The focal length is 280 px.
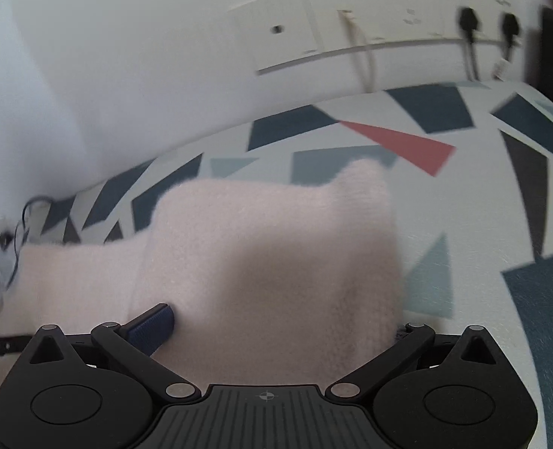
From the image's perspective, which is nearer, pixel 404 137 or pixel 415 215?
pixel 415 215

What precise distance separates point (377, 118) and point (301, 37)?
141 millimetres

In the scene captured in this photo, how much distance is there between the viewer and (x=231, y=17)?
269 millimetres

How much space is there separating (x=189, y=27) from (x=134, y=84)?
0.382ft

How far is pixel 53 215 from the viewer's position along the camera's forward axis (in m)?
0.407

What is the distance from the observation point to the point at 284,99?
347mm

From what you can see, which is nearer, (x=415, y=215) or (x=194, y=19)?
(x=415, y=215)

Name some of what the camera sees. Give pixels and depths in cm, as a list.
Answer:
- socket panel (352, 29): 27.2 cm
- tablecloth (483, 213): 16.4 cm

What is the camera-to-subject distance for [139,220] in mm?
281

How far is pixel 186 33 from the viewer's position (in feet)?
0.914

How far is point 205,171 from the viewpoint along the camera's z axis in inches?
11.79

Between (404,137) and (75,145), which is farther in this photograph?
(75,145)

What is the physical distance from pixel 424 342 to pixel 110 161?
1.629 feet

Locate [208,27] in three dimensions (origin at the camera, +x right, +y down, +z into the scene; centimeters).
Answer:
(-8.1, -24.7, 27.7)

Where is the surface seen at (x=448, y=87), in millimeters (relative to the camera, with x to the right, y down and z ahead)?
(228, -181, 283)

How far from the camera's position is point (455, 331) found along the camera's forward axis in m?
0.125

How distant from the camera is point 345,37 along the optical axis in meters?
0.282

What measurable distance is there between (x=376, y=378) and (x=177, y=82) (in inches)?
15.42
